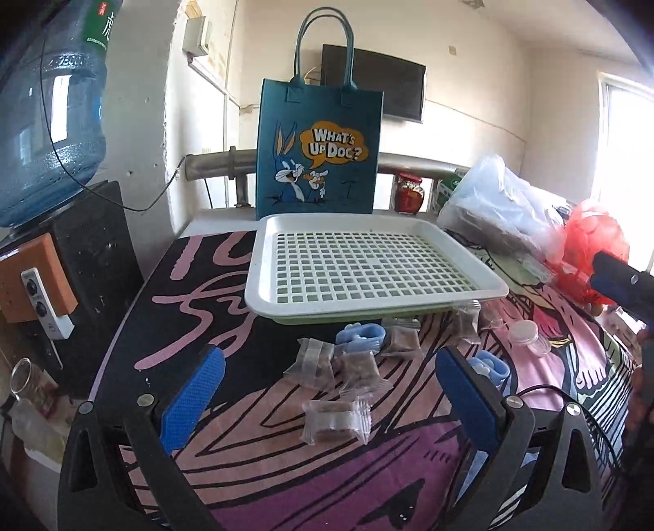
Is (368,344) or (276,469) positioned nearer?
(276,469)

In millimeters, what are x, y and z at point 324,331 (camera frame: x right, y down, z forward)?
(-4, 55, 239)

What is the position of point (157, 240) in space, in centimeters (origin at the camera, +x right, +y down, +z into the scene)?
(-34.6, -6.8, 42.0)

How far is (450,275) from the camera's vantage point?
1.079 ft

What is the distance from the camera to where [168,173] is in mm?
378

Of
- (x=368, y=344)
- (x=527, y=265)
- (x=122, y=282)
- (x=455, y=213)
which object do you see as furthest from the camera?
(x=455, y=213)

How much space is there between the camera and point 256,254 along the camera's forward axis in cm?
28.6

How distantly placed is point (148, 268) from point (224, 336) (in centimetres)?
35.6

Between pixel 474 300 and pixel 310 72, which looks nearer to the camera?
pixel 474 300

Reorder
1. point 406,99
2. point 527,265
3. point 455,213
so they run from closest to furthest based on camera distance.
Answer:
1. point 527,265
2. point 455,213
3. point 406,99

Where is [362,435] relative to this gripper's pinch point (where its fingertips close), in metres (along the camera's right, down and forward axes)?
(0.023, 0.072, 0.010)

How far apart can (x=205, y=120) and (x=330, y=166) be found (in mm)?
440

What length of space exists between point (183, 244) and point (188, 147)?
0.282m

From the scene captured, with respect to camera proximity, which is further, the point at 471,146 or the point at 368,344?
the point at 471,146

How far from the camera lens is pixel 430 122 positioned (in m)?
1.518

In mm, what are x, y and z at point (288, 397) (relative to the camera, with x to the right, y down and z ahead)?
(-30, 94, 174)

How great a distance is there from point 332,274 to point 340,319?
84 mm

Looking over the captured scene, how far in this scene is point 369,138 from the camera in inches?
18.26

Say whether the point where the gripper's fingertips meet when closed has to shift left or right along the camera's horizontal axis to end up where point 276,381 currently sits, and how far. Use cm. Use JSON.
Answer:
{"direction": "left", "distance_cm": 4.1}

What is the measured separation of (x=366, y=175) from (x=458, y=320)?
0.377m

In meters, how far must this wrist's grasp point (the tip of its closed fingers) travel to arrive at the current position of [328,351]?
0.068

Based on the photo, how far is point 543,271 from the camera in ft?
1.147

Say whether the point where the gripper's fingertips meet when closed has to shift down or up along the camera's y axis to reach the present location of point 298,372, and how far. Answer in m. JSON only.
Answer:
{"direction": "down", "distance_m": 0.041}

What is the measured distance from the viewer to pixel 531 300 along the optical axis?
11.74 inches

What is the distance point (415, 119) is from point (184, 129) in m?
1.550

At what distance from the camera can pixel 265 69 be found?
1.127m

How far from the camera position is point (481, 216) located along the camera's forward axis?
0.461 m
